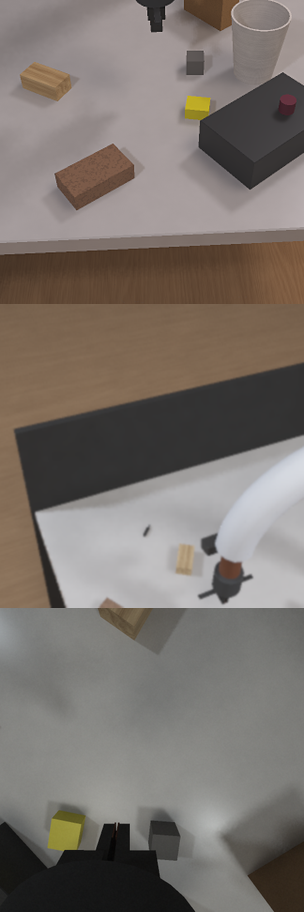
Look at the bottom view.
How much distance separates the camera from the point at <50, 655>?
18.2 cm
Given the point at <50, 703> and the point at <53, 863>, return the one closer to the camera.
the point at <50, 703>
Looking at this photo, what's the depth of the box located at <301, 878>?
21.8 cm
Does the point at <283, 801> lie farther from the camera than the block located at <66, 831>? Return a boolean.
true
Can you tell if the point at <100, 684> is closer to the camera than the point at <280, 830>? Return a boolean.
true
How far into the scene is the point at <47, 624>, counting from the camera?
17.6 cm
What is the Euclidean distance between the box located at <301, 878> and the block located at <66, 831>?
25.2 cm
